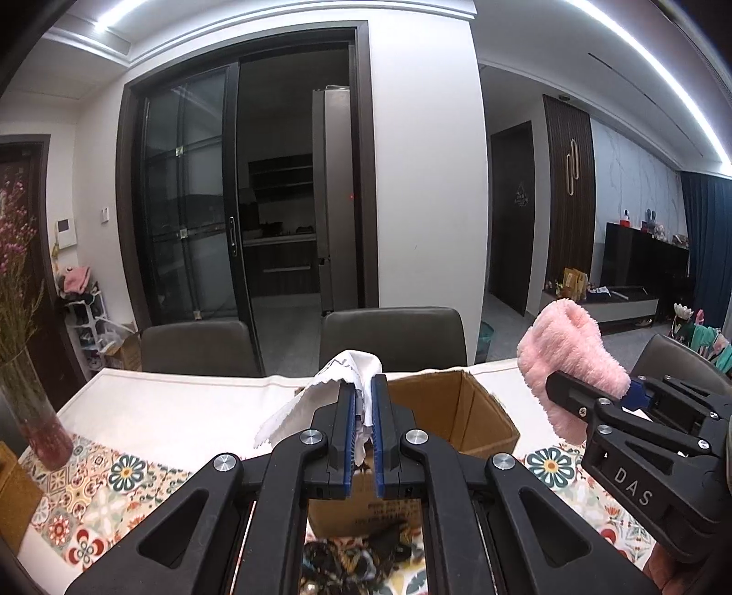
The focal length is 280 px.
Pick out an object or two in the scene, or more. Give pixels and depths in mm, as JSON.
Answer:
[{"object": "open cardboard box", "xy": [462, 412], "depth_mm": 372}]

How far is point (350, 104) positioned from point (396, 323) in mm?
1215

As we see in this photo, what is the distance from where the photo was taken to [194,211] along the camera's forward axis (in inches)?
51.89

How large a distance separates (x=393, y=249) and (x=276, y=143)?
2.60 meters

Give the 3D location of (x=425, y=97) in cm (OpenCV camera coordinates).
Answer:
(31.2, -106.5, 107.8)

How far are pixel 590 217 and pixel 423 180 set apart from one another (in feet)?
7.03

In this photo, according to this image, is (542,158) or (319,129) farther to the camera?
(542,158)

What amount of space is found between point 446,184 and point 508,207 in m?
2.16

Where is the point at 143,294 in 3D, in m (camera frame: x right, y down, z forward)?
(-1.424, -0.107, 1.422)

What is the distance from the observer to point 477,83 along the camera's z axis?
103.7 centimetres

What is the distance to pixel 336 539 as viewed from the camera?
0.27 meters

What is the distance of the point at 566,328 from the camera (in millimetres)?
129

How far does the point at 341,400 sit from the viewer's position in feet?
0.34

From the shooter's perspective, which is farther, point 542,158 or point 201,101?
point 542,158

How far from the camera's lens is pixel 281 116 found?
2.73m

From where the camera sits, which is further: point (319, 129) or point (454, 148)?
point (319, 129)

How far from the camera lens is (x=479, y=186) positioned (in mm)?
1255

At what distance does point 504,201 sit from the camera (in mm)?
2909
